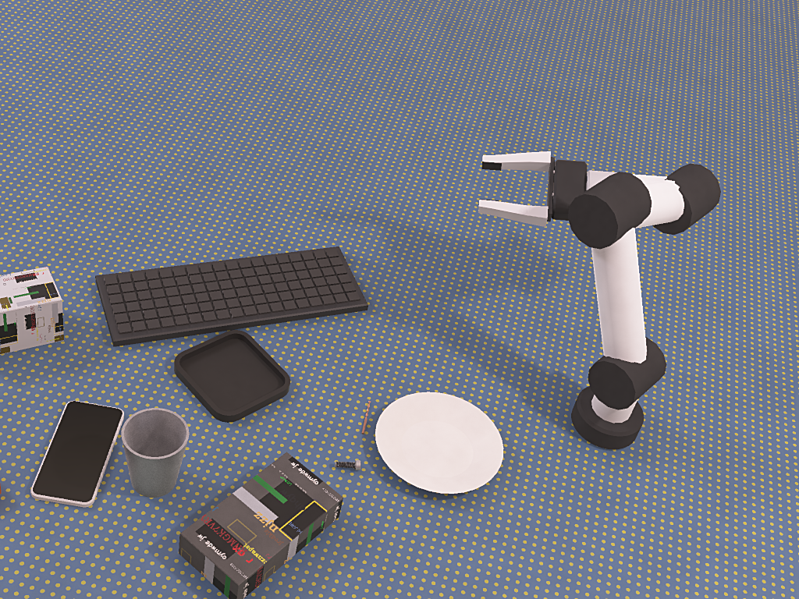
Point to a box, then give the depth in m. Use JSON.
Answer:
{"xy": [260, 526], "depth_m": 1.249}

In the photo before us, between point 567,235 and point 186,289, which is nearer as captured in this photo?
point 186,289

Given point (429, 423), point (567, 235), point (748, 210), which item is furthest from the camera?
point (748, 210)

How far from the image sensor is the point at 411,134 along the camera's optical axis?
1.94 metres

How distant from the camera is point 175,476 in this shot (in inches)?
50.99

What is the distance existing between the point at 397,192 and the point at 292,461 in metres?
0.62

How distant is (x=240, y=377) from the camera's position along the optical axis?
1.46m

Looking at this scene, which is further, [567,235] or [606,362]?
[567,235]

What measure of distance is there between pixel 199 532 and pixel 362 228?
2.104 feet

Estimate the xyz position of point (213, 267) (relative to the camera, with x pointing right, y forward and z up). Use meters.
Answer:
(-0.265, 1.585, 0.045)

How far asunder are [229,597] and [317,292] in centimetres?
50.2

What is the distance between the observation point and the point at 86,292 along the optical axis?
1.53 metres

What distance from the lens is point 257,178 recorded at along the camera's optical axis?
177.8 cm

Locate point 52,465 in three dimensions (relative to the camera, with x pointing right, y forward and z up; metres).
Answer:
(-0.405, 1.301, -0.193)

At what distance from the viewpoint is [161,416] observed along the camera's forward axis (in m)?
1.29

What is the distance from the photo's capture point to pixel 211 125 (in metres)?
1.86

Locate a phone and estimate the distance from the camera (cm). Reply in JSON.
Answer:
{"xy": [78, 454], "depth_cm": 131.9}

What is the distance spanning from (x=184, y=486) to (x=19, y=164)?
0.66 m

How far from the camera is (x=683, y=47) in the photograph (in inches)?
92.73
